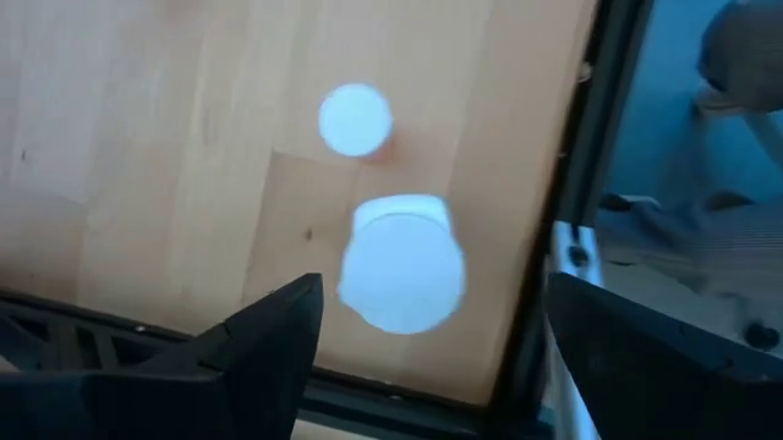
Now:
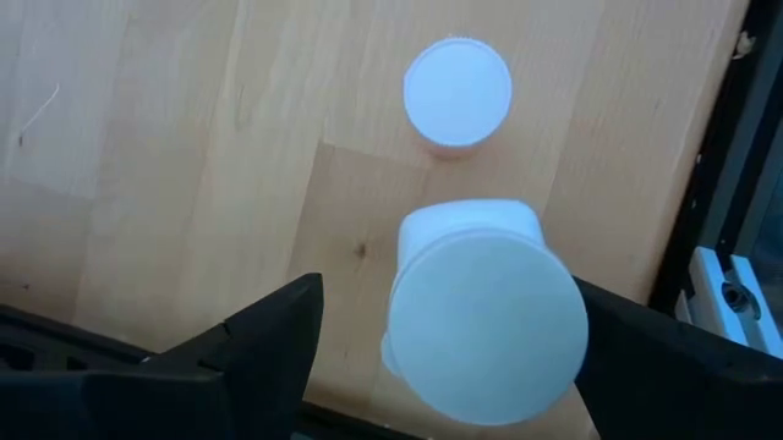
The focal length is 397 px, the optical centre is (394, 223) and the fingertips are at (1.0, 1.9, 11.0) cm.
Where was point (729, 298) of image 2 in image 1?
[574, 257]
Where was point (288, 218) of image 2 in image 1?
[250, 212]
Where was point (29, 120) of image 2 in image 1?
[30, 137]
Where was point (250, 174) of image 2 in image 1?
[217, 178]
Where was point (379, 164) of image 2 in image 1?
[319, 166]
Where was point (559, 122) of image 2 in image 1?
[454, 129]
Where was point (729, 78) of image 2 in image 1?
[577, 96]
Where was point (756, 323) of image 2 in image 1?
[587, 272]
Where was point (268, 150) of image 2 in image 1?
[232, 159]
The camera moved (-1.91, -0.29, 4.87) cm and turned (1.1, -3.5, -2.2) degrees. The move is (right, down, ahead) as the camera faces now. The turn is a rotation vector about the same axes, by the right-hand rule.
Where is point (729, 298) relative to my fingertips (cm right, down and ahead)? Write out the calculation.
Same point in image 1: (574, 257)
Lens distortion: small
Corrected for the turn = (574, 257) rotated by (-1.1, 3.5, 2.2) degrees = (603, 273)
Disparity in x = 603 - 729 = -126 px
Pixels from centre = 603 - 394 = 209 px
Depth = (focal length * move right - pixels from centre * move ahead) / disparity = (397 * (-1.91) - 209 * 4.87) / (-126) = (-758.27 - 1017.83) / (-126) = -1776.1 / (-126) = 14.1 cm
Right of the camera: about 12.1 cm
Down from the camera: about 2.7 cm
From the fingertips = (right, down, depth) - fingertips = (12.1, 2.7, 14.1) - (1.0, 1.9, 11.0) = (11.1, 0.8, 3.1) cm
Between the fingers? no
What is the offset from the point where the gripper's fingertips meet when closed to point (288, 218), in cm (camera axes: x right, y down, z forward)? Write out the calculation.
Same point in image 1: (250, 212)
Lens distortion: small, but the point shifts too little to triangulate reliably
Depth: about 16.6 cm
Right of the camera = (x - centre x) * depth / focal length = (288 - 394) * 16.6 / 397 = -4.4 cm
Down from the camera = (y - centre y) * depth / focal length = (218 - 223) * 16.6 / 397 = -0.2 cm
From the fingertips = (right, down, depth) - fingertips = (-4.4, -0.2, 16.6) - (1.0, 1.9, 11.0) = (-5.4, -2.1, 5.6) cm
Between the fingers? no
